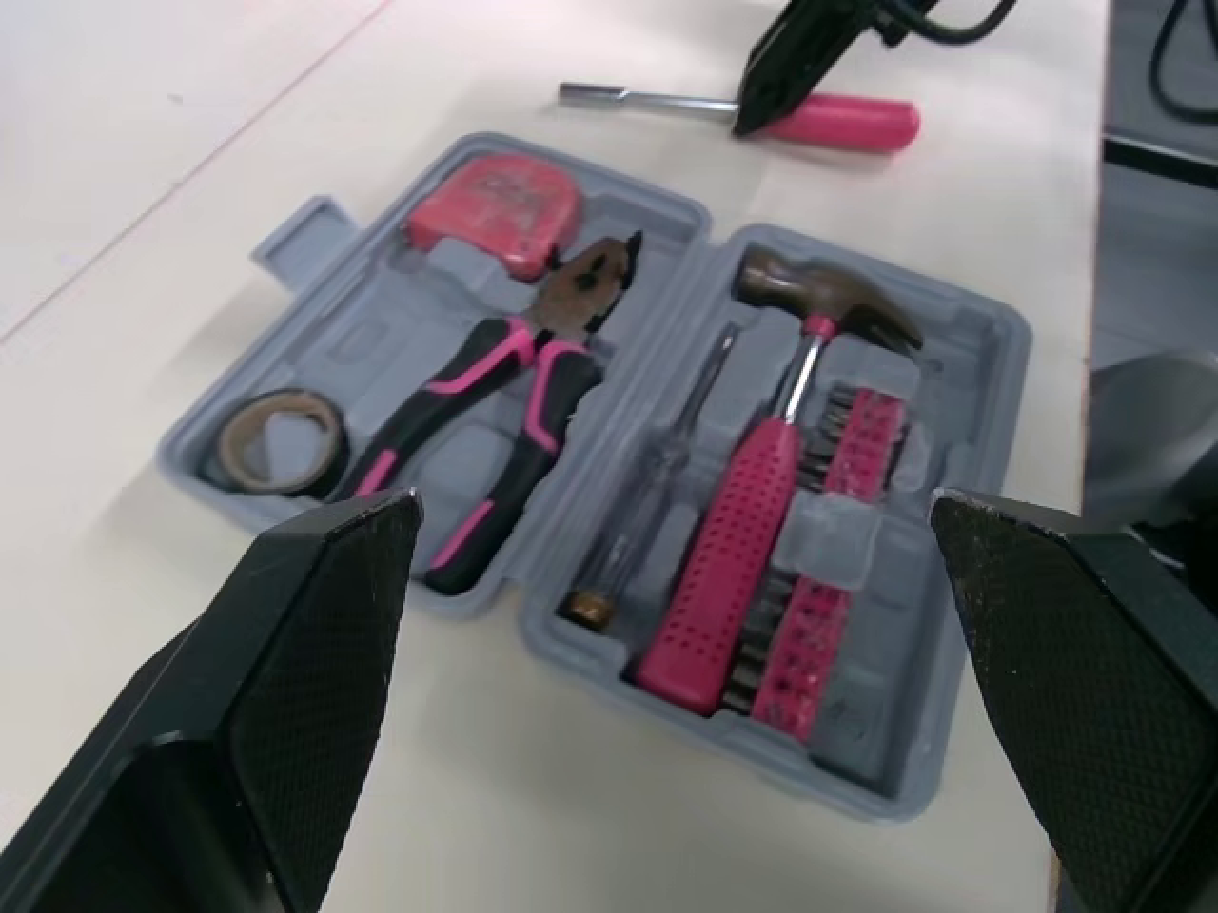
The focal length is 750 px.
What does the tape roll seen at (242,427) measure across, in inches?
I'd estimate 1.6 in.
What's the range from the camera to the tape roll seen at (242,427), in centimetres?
I'd say 24.5 cm.
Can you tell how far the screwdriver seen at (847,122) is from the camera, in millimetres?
About 350 mm.
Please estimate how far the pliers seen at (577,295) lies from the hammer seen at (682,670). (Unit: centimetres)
About 14.3 cm, straight-line.
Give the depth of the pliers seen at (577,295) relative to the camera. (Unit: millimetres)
It's 279 mm away.
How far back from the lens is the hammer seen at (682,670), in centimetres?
It's about 20.5 cm away.
